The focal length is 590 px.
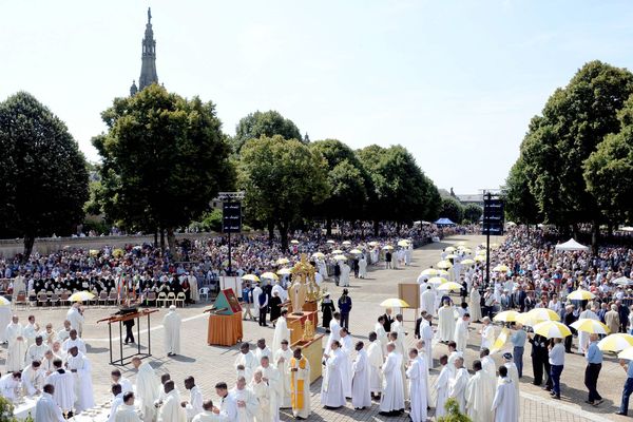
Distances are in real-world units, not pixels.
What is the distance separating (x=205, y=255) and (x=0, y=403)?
31983 mm

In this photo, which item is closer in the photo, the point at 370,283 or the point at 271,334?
the point at 271,334

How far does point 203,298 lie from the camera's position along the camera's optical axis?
30.4 metres

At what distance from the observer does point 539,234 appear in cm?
6400

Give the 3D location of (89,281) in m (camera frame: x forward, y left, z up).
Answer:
(29.45, 11.42, -3.52)

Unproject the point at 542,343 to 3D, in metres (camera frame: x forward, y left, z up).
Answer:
(15.13, -5.84, -3.42)

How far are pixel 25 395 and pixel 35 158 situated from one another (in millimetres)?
29033

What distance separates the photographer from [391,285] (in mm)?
34844

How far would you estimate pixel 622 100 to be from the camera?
139 feet

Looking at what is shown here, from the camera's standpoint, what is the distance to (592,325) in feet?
47.8

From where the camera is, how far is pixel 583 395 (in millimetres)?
14445

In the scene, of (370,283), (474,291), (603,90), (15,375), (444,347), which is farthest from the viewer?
(603,90)

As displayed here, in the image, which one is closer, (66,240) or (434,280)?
(434,280)

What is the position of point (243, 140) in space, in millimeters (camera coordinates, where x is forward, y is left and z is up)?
(71500, 8942, 8556)

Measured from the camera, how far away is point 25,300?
92.7ft

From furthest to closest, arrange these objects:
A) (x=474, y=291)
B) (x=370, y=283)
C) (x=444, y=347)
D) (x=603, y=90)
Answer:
(x=603, y=90)
(x=370, y=283)
(x=474, y=291)
(x=444, y=347)

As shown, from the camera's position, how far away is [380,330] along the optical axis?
15.1 metres

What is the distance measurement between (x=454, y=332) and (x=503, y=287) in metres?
7.68

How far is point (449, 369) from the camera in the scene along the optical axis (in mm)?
12078

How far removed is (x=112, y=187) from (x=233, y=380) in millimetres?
25051

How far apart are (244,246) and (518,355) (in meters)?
31.9

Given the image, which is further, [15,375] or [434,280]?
[434,280]

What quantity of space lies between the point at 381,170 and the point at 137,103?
41396 mm
